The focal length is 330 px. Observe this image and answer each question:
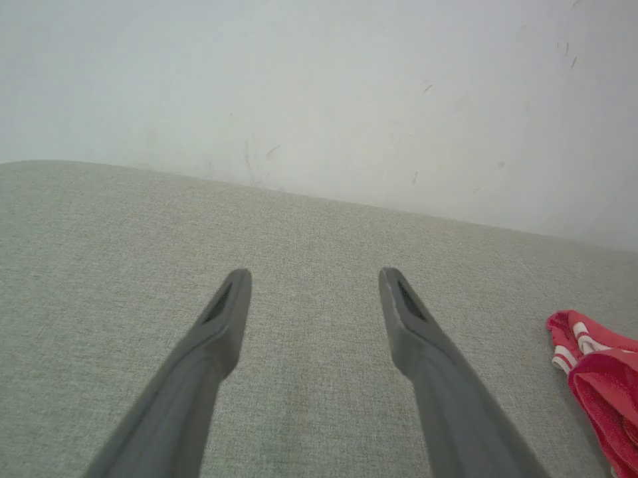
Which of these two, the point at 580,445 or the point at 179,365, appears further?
the point at 580,445

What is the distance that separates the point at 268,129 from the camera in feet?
1.54

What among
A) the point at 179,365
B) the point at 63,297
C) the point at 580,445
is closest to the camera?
the point at 179,365

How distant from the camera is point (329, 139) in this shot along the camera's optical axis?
1.551ft

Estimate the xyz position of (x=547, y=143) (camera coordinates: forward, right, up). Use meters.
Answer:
(0.466, 0.338, 0.141)

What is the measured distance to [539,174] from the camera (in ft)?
1.62

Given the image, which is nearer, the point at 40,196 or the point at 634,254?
the point at 40,196

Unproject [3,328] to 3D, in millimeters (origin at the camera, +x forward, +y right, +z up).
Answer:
(190, -185, -53)

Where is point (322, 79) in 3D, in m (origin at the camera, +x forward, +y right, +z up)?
(0.427, 0.005, 0.212)

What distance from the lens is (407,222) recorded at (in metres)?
0.38

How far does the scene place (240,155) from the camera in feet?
1.63

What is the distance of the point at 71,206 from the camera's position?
304mm

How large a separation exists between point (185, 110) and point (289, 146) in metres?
0.15

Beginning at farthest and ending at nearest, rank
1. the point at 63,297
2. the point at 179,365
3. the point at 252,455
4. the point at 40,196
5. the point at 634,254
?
the point at 634,254, the point at 40,196, the point at 63,297, the point at 252,455, the point at 179,365

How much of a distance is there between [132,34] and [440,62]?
399 mm

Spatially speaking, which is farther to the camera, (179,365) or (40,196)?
(40,196)

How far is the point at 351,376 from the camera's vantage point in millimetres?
194

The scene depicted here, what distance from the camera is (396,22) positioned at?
1.269 feet

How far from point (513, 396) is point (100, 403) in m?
0.23

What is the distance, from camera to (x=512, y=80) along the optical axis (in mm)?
420

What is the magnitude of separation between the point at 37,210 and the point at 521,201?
2.055ft

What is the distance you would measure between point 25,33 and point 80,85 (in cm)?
8.5

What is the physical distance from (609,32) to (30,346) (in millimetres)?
655
